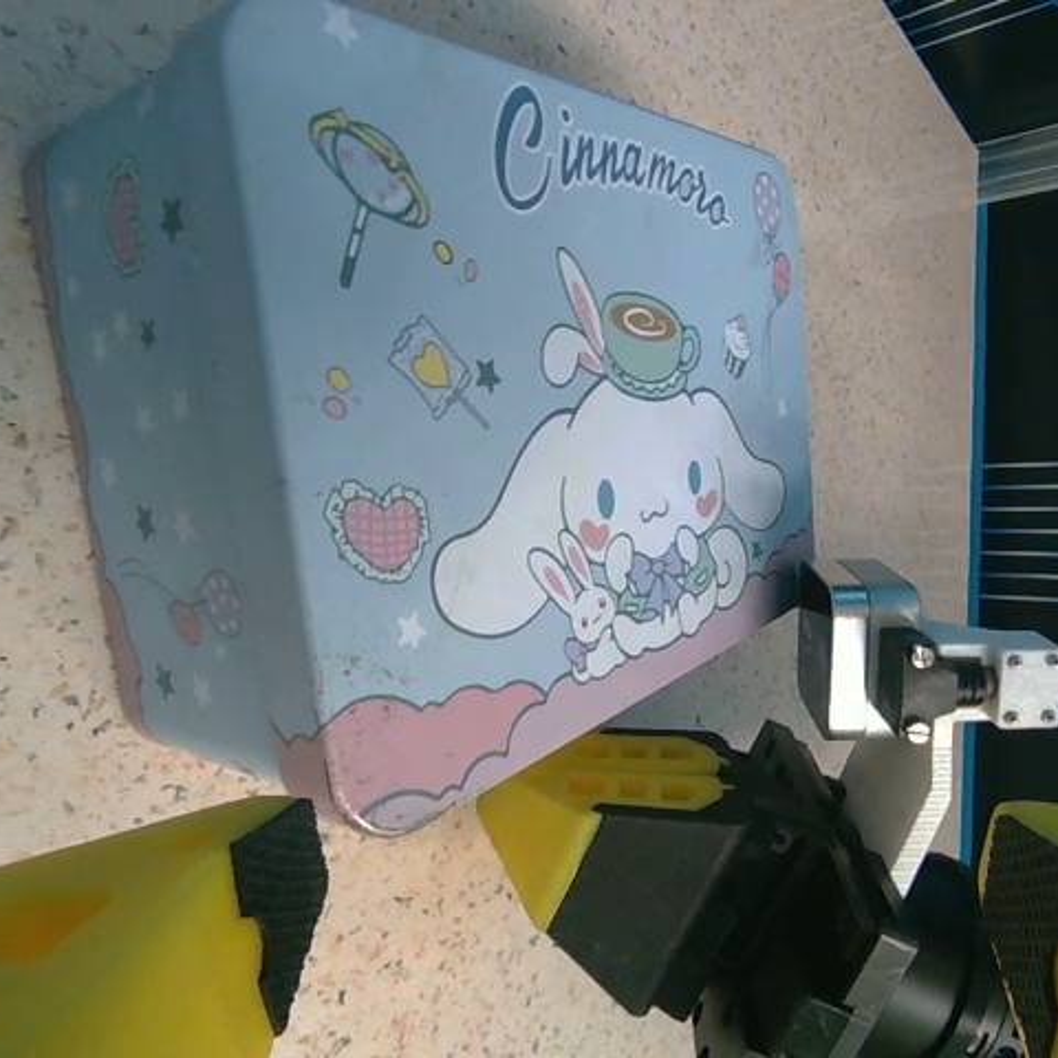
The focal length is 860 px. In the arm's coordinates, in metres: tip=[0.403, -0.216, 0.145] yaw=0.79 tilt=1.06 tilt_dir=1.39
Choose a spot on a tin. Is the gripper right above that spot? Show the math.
Tin: pixel (437, 375)
Spot straight below the gripper: (287, 759)
Offset right in the image ≈ 0.019 m
Offset up in the image ≈ 0.061 m
Image right, in the arm's axes = (cos(yaw), sin(yaw)) = (cos(0.79), sin(0.79)) = (0.704, 0.710)
Image up, in the arm's axes = (-sin(yaw), cos(yaw)) = (-0.710, 0.704)
Move = offset right · image right + offset up · image up = 0.019 · (0.704, 0.710) + 0.061 · (-0.710, 0.704) = (-0.030, 0.056) m
Target = tip + move = (0.403, -0.216) + (-0.030, 0.056) = (0.373, -0.160) m
Length of the move = √((-0.030)² + 0.056²) = 0.064 m
Lined up (within 0.02 m)? 0.064 ≥ 0.02, so no
